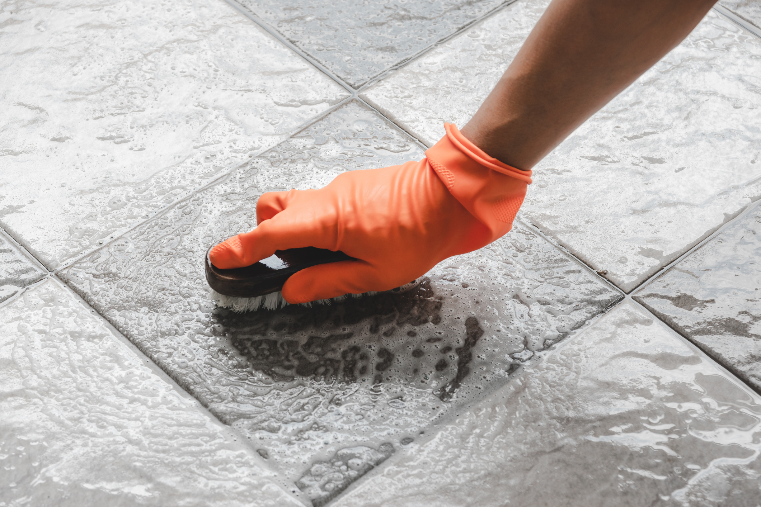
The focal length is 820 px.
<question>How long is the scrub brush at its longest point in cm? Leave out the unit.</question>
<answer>13.6</answer>
